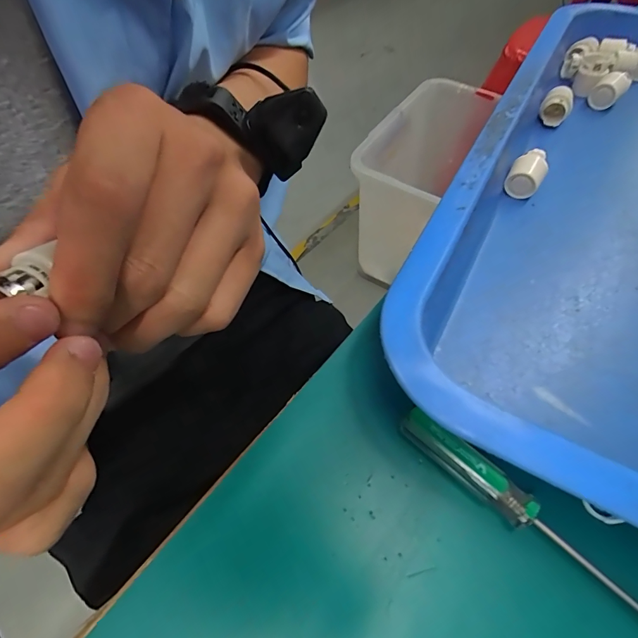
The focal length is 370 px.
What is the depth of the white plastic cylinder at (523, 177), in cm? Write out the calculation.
Edges: (540, 149), (512, 198)
Physical size ≈ 3.7 cm
Apparent size = √((540 − 512)² + (198 − 149)²) = 56 px
Distance from the camera = focal length × physical size / apparent size = 370 × 3.7 / 56 = 24.4 cm
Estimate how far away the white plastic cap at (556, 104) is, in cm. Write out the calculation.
Edges: (569, 87), (544, 125)
Physical size ≈ 3.6 cm
Apparent size = √((569 − 544)² + (125 − 87)²) = 45 px
Distance from the camera = focal length × physical size / apparent size = 370 × 3.6 / 45 = 29.6 cm
